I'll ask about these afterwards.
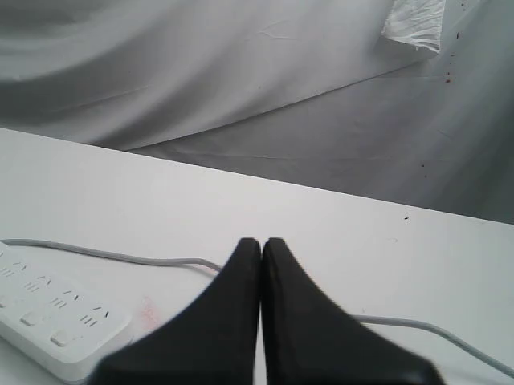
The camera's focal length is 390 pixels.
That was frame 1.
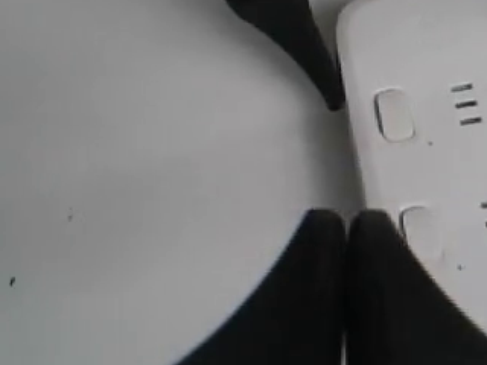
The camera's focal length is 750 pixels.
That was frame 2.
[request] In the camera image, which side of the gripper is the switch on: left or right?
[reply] right
